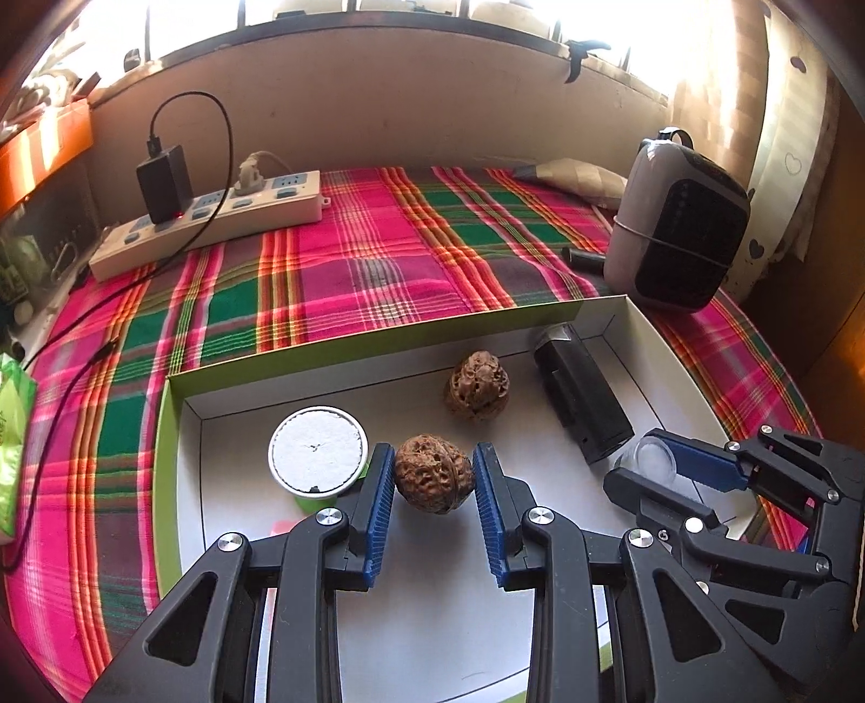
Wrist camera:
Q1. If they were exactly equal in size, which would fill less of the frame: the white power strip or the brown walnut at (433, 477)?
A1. The white power strip.

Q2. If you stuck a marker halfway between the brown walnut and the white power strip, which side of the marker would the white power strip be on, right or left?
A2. Left.

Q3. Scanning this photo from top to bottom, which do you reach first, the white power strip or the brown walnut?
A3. The white power strip.

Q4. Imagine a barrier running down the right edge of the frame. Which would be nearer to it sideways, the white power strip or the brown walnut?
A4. The brown walnut.

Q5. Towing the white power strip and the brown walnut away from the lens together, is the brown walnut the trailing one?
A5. Yes.

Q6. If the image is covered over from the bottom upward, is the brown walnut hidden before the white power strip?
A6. Yes.

